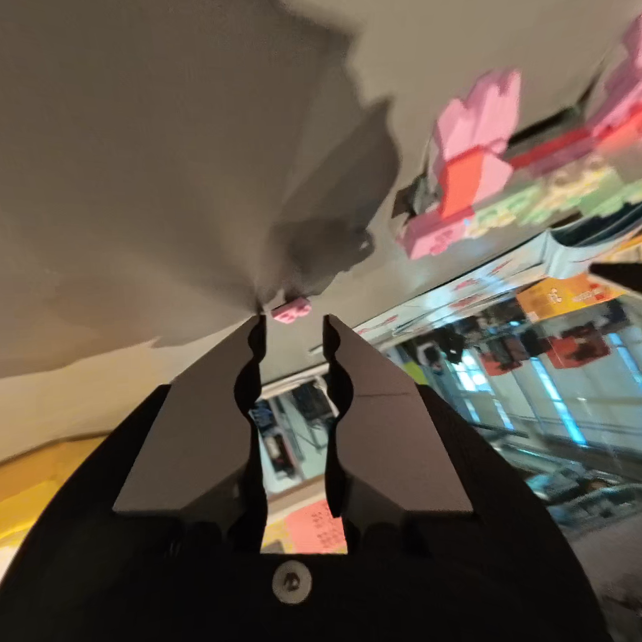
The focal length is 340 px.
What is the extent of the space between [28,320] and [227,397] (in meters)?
0.054

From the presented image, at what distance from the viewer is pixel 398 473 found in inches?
2.74

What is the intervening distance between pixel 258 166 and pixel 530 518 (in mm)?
84

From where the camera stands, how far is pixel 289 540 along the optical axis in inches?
17.81

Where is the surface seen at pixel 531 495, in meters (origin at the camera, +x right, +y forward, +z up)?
(0.040, 0.067, -0.035)

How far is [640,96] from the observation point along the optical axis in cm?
8.4

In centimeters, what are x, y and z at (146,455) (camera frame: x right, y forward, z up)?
(-3.9, 7.0, -3.0)

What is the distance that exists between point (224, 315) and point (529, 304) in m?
0.650

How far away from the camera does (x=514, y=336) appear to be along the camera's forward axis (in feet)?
14.615

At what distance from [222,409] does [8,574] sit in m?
0.047

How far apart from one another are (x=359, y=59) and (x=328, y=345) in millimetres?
84

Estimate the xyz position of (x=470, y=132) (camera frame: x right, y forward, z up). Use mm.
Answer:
(31, 78, 39)

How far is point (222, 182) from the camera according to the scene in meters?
0.067

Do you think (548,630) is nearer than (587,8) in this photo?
Yes

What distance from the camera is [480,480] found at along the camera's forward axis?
0.069m

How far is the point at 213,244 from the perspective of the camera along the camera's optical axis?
0.280 ft

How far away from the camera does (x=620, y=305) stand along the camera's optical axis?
10.667ft

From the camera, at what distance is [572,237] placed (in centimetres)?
22.5

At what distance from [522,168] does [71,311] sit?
125 millimetres
